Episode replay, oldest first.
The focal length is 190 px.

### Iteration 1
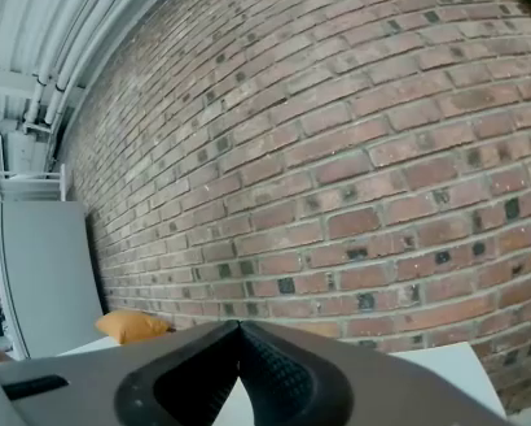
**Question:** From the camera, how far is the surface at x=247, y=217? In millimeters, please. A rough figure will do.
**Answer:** 508 mm.

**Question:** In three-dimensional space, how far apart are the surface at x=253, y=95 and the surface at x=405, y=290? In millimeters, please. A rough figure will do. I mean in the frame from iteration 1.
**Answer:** 593 mm.

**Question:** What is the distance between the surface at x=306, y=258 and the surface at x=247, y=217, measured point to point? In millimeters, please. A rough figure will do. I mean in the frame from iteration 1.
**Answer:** 178 mm.


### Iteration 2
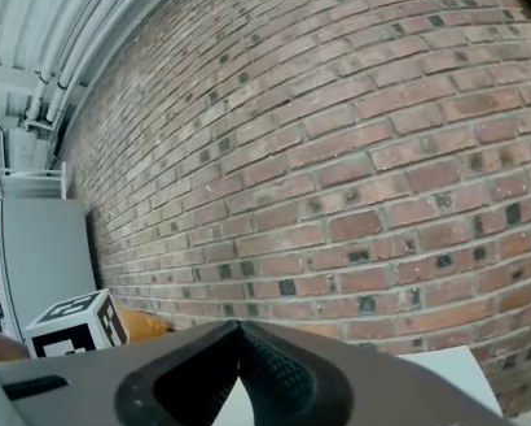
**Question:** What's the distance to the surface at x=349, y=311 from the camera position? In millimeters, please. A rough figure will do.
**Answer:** 401 mm.

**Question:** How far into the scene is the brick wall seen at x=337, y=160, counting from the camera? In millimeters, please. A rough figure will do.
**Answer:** 421 mm.

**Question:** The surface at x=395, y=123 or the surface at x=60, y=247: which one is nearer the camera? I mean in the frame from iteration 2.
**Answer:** The surface at x=395, y=123.

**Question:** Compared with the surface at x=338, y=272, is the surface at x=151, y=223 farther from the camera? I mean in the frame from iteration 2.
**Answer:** Yes.

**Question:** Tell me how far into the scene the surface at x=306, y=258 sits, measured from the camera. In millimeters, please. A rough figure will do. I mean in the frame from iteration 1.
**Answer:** 446 mm.

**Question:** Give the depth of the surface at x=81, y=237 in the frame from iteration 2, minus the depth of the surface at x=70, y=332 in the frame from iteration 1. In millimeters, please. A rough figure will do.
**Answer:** 236 mm.

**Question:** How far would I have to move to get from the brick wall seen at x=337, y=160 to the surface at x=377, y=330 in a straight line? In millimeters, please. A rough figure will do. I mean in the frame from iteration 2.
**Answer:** 386 mm.

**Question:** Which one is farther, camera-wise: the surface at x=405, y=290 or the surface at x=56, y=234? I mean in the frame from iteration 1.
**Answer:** The surface at x=56, y=234.

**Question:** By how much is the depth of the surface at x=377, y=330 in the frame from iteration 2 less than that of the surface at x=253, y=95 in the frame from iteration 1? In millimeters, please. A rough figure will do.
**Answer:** 125 mm.

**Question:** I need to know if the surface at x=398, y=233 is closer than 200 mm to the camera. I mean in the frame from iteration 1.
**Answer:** No.

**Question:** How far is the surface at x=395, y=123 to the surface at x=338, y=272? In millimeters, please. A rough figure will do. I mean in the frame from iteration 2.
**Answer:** 338 mm.

